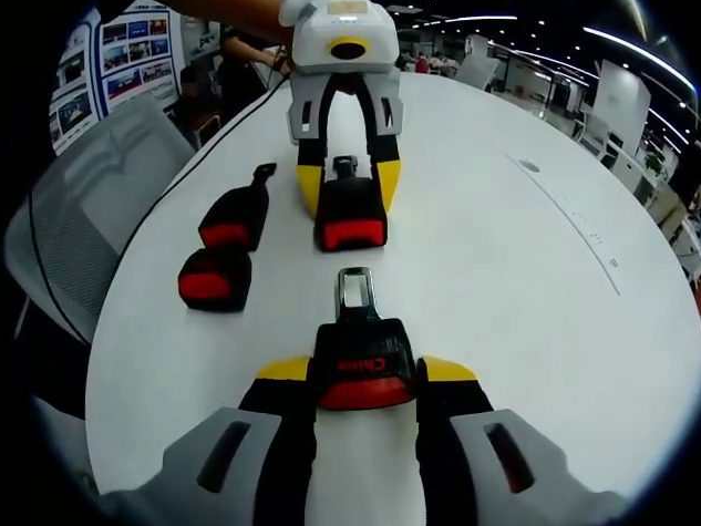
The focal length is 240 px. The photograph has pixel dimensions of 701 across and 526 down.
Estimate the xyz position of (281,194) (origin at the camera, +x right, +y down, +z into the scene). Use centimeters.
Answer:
(-7.7, -7.7, 24.8)

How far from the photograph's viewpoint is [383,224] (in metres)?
0.174

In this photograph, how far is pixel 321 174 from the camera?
18.7 centimetres

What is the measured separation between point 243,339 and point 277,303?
3.7 centimetres

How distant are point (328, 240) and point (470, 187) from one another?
0.190 metres

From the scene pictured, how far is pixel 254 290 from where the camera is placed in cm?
17.1

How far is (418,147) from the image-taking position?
316mm

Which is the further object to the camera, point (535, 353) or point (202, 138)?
point (202, 138)

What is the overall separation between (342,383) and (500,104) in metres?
1.122

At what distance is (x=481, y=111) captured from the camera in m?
0.533

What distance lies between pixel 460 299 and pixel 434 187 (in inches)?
5.65

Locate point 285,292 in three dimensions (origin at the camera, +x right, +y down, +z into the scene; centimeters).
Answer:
(-4.8, 2.2, 16.9)

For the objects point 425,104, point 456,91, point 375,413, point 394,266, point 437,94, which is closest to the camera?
point 375,413

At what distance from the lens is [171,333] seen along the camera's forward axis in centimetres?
14.6

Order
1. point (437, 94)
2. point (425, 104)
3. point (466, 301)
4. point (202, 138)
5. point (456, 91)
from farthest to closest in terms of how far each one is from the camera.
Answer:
point (202, 138), point (456, 91), point (437, 94), point (425, 104), point (466, 301)

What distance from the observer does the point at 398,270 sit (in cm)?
17.7

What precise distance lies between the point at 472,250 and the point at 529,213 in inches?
4.93

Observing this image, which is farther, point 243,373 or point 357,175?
point 357,175

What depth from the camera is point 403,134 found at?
0.354 meters

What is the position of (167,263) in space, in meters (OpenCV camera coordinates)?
(-0.194, 0.001, 0.194)

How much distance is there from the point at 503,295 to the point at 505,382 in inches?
2.78

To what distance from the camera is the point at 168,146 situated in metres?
0.328

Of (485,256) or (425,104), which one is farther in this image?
(425,104)
